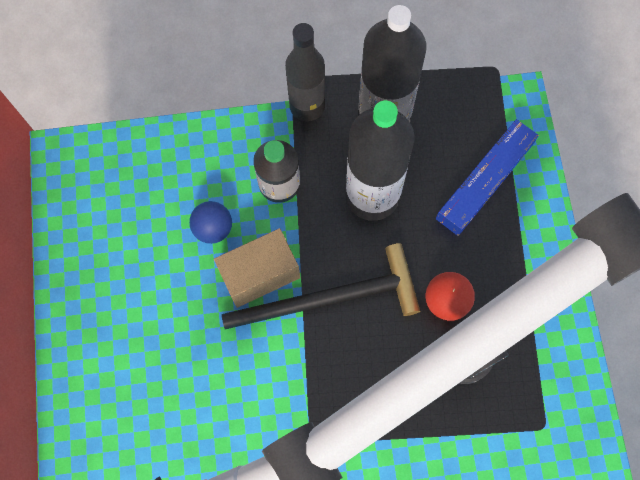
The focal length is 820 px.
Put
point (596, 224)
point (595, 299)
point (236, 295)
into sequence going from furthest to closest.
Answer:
point (595, 299), point (236, 295), point (596, 224)

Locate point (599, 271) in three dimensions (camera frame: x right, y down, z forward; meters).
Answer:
(0.270, 0.030, 0.788)

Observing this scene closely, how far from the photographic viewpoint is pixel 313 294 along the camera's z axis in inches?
49.36

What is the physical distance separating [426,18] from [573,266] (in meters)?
1.442

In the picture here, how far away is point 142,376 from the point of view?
124.5 centimetres

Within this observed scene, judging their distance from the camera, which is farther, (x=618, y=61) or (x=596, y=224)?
(x=618, y=61)

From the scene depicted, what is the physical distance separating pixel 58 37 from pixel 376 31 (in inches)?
49.62

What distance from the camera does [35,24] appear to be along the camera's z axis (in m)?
2.110

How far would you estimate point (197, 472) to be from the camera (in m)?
1.205

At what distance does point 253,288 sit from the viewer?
3.977 ft

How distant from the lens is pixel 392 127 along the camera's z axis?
1043 mm

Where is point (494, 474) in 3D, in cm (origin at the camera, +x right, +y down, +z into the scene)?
(25.6, 34.5, 120.0)

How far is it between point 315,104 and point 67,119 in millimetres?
957

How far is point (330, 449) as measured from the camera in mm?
855

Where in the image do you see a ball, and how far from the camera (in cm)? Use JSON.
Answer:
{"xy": [210, 222], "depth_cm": 124.6}

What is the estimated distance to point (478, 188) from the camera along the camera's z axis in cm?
128.6

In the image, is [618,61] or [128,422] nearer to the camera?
[128,422]

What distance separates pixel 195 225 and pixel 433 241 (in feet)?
1.232
